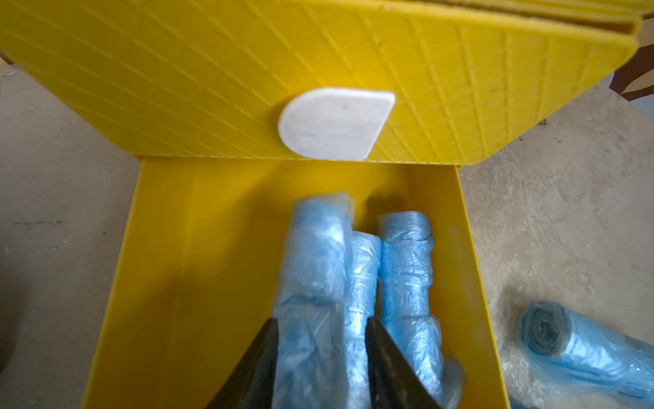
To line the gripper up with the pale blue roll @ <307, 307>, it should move 0.008 metres left and 0.002 metres up.
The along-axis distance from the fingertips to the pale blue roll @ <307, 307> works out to 0.009 metres.
